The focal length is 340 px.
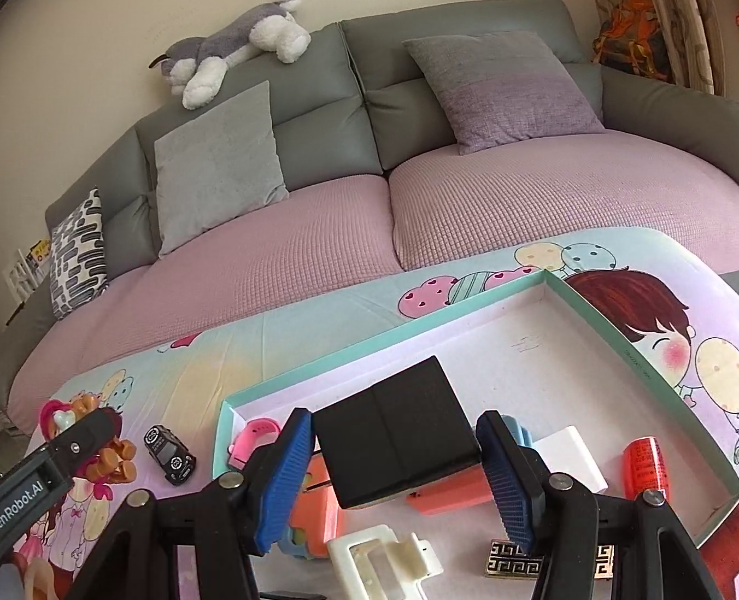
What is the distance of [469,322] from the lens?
0.848ft

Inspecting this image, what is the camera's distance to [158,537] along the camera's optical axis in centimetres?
5.2

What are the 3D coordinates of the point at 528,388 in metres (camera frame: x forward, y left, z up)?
(0.202, -0.107, -0.059)

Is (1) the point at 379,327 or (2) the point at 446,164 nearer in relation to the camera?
(1) the point at 379,327

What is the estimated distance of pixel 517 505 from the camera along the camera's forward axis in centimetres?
6.4

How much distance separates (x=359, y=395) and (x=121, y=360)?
1.727ft

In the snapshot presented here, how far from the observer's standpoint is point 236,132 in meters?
0.75

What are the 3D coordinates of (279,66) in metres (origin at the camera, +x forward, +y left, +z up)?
(0.792, 0.274, 0.692)

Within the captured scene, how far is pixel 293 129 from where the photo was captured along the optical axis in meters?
0.83

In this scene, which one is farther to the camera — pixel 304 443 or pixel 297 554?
pixel 297 554

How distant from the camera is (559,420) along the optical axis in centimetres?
17.6

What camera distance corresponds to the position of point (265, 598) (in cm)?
11.5

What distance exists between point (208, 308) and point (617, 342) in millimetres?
503

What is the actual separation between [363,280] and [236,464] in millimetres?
283

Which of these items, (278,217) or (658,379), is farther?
(278,217)

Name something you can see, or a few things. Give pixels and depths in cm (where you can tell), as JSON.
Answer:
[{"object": "tray", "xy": [594, 317], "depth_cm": 20.0}, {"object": "black toy car", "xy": [169, 452], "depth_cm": 23.4}, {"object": "red tube", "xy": [646, 462], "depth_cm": 11.7}, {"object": "pink watch band", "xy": [255, 433]}, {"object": "black box", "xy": [397, 433], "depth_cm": 10.1}, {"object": "patterned bar", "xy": [517, 566], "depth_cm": 11.0}]

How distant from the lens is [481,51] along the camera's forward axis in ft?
2.09

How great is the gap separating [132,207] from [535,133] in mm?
1252
